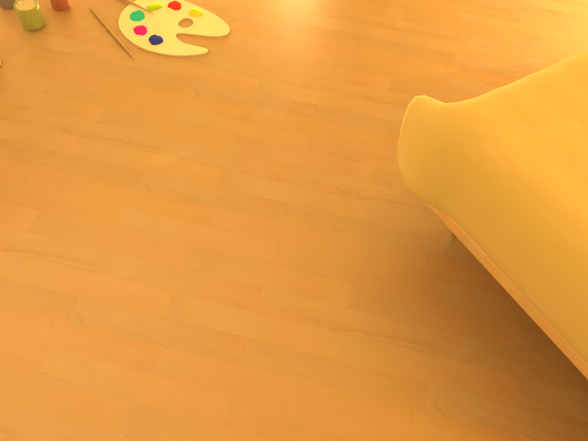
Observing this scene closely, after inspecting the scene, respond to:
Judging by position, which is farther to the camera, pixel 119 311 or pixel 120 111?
pixel 120 111

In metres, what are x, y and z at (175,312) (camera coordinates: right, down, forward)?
(-0.27, 0.21, 1.23)

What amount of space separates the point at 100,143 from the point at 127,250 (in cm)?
37

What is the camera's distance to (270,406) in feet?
3.67

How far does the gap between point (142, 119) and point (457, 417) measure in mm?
1137

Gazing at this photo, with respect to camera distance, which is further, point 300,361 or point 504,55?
point 504,55

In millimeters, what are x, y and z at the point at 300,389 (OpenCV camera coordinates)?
(14, 357, 1143)

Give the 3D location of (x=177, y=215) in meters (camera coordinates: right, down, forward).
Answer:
(-0.30, -0.01, 1.38)

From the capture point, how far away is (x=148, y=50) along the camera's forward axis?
5.71ft

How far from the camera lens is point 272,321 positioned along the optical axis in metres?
1.23

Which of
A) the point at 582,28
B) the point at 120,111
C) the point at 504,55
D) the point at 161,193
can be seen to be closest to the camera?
the point at 161,193

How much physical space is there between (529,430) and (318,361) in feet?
1.50

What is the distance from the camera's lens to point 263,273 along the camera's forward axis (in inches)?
51.2

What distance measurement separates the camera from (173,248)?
1.32 m

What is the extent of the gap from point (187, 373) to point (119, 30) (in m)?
1.21

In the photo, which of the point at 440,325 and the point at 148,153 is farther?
the point at 148,153

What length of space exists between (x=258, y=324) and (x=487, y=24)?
143 cm

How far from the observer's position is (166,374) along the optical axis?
1143mm

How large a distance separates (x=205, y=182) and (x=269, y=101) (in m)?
0.37

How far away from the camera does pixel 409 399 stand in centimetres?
115

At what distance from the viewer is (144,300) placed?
124 cm

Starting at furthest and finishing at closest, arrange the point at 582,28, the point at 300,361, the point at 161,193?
the point at 582,28
the point at 161,193
the point at 300,361

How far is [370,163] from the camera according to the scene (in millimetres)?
1527
